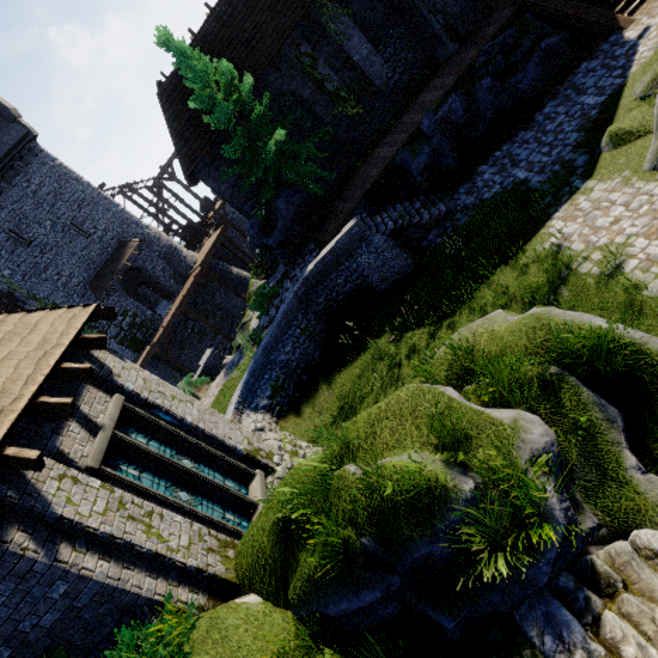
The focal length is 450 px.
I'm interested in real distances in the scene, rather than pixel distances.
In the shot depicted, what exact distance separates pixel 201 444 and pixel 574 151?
13301 mm

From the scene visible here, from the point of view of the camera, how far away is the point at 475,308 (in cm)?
1293

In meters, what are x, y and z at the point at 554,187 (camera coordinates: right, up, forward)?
(6.47, 3.97, 13.56)

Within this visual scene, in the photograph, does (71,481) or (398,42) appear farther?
(398,42)

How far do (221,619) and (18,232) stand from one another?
33309mm

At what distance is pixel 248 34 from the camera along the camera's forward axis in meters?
22.2

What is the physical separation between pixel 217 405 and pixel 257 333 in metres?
3.48

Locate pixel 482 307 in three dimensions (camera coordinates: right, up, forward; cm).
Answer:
(420, 53, 1253)

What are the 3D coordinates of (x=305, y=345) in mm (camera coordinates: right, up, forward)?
(-879, -682, 16876)

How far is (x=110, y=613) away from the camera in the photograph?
605cm

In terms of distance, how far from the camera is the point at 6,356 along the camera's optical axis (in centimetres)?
801

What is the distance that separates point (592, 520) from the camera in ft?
17.7

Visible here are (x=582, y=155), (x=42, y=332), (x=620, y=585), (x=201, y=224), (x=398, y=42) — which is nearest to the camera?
(x=620, y=585)

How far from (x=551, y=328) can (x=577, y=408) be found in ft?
4.23

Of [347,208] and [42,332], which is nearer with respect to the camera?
[42,332]

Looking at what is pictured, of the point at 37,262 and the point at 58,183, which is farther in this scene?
the point at 58,183

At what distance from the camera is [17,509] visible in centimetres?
575

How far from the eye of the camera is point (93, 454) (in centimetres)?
738

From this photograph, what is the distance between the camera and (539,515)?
4.78m

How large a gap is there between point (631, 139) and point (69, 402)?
1428 cm

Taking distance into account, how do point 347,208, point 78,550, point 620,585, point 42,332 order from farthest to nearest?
point 347,208
point 42,332
point 78,550
point 620,585

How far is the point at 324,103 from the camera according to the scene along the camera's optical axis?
2358cm

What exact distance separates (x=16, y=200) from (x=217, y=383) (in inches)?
898
